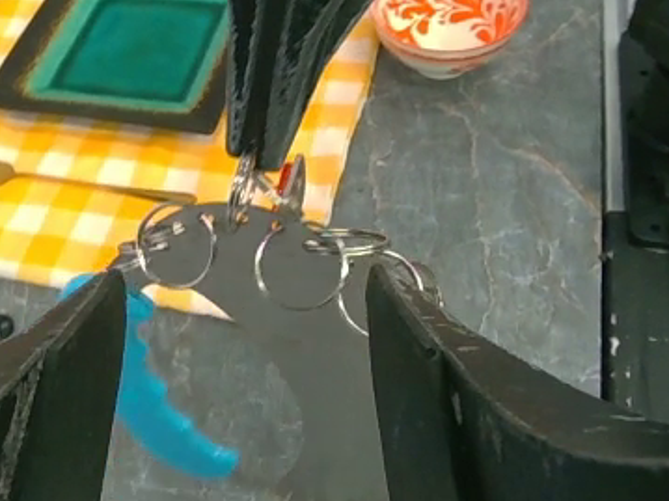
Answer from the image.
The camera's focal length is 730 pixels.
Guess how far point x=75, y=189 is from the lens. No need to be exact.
53 centimetres
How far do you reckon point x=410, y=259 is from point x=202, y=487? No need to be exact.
19 centimetres
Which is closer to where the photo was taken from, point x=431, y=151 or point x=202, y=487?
Point x=202, y=487
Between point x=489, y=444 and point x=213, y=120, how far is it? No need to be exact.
49 centimetres
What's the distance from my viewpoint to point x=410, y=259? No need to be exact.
49 centimetres
